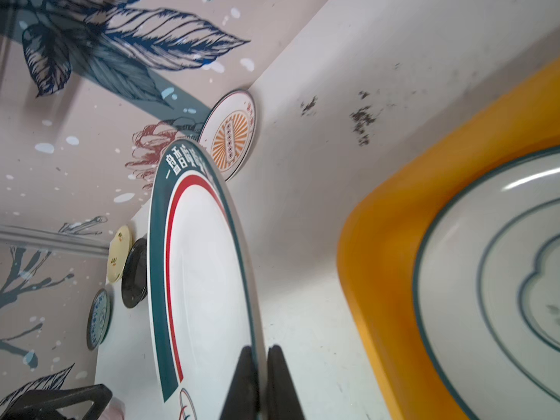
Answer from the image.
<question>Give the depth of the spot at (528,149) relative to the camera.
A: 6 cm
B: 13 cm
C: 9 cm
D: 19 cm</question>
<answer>D</answer>
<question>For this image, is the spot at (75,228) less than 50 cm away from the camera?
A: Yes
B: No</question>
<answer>B</answer>
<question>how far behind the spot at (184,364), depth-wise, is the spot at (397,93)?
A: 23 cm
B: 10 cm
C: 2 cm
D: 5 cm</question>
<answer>B</answer>
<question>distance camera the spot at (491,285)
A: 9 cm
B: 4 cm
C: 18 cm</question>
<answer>C</answer>
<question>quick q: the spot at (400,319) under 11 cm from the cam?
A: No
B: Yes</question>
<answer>A</answer>
